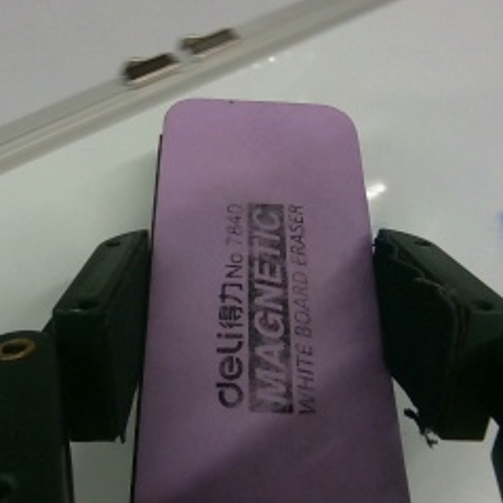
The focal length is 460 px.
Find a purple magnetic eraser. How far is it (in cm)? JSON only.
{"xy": [270, 426], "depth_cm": 7.8}
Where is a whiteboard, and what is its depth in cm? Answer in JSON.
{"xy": [499, 97], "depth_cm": 15.9}
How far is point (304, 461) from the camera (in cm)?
7.5
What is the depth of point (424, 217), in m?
0.140
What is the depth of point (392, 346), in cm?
8.3
